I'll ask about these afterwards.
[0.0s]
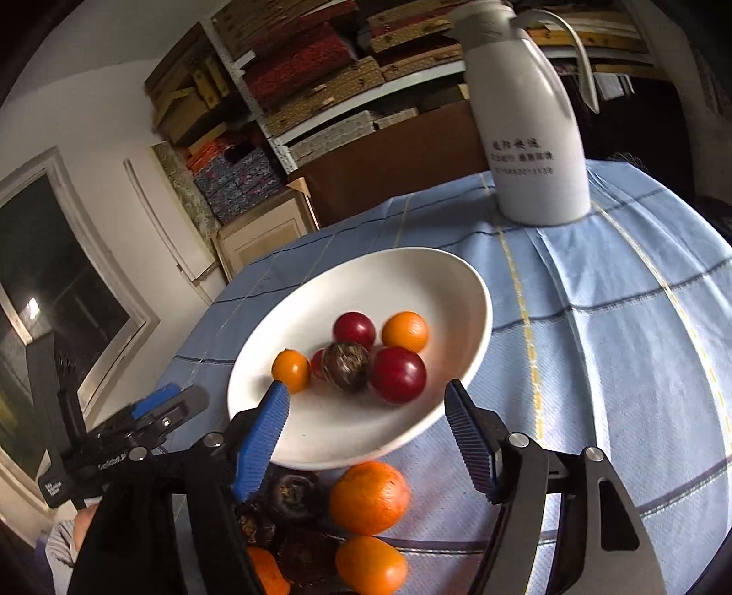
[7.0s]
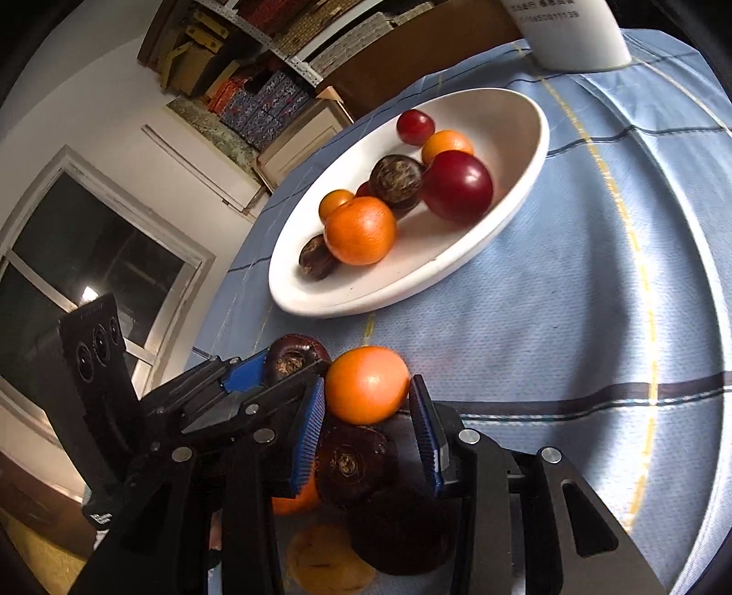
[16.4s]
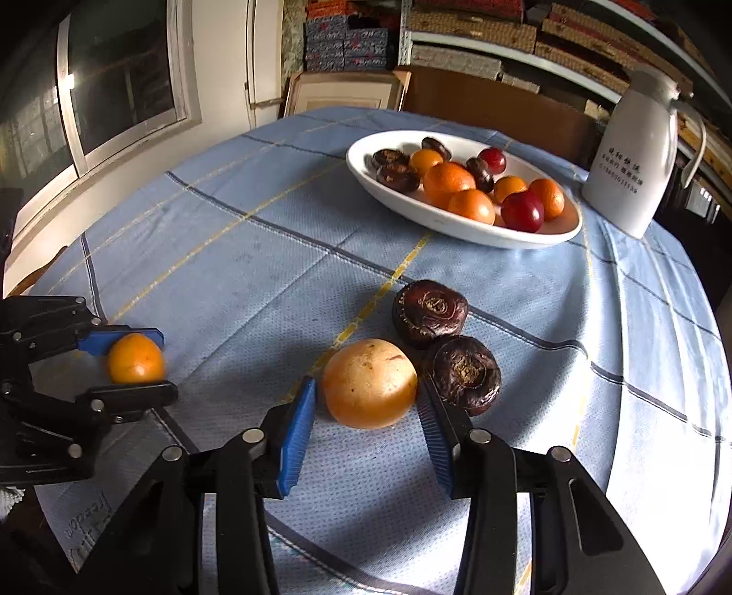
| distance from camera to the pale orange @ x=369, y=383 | 11 cm |
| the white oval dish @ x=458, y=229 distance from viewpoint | 19 cm |
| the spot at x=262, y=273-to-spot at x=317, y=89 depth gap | 87 cm |
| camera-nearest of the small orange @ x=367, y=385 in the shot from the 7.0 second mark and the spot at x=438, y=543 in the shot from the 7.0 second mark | the spot at x=438, y=543 in the shot from the 7.0 second mark |
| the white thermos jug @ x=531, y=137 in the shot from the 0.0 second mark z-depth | 23 cm |
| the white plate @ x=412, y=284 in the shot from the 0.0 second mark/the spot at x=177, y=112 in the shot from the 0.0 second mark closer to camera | the white plate @ x=412, y=284 in the shot from the 0.0 second mark |
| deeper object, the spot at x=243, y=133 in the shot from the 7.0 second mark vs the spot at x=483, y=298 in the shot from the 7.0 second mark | the spot at x=243, y=133 in the shot from the 7.0 second mark |
